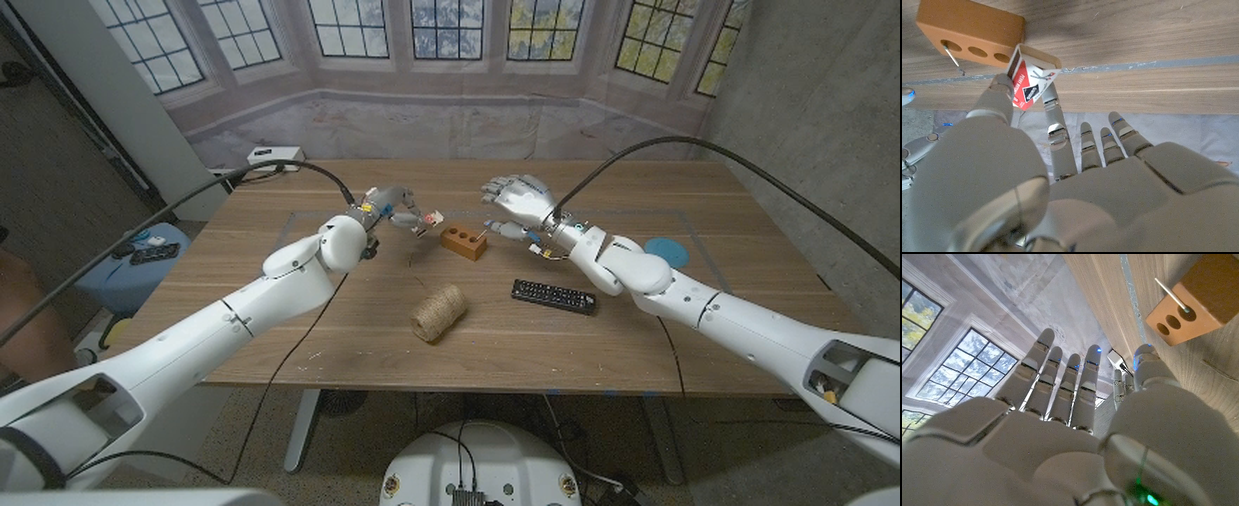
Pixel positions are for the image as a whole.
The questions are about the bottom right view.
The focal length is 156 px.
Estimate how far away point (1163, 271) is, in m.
0.196
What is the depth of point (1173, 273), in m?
0.188
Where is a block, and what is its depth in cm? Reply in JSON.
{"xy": [1204, 297], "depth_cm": 13.6}
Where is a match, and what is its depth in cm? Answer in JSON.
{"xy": [1172, 296], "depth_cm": 15.4}
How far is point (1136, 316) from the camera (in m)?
0.341
